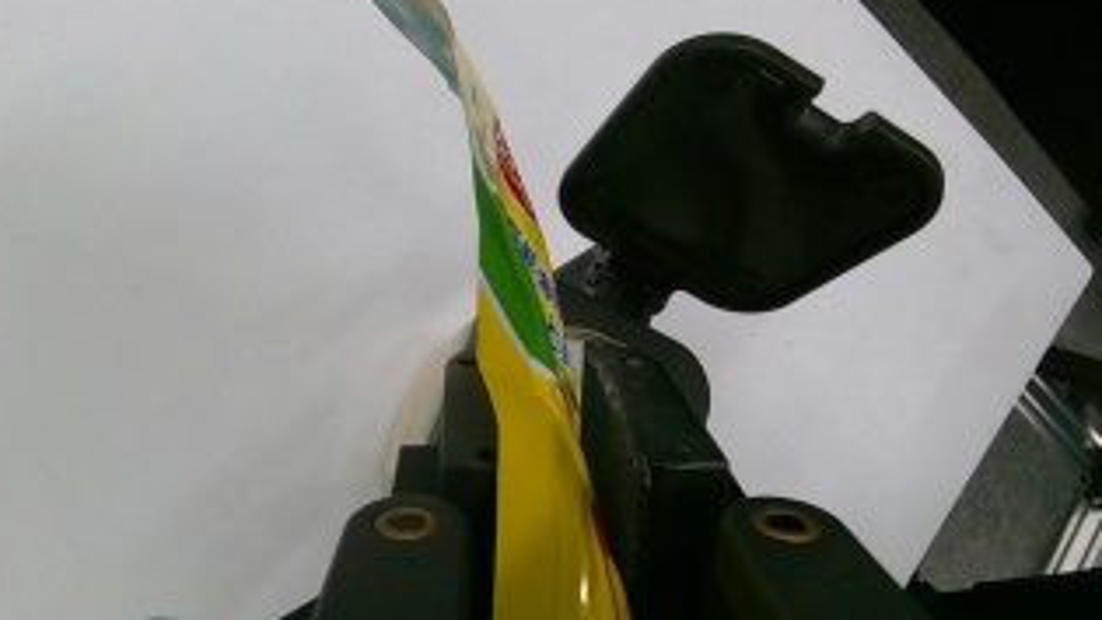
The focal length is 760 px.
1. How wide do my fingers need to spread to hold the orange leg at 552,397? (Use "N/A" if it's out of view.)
N/A
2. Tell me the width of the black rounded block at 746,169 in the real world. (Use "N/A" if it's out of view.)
72 mm
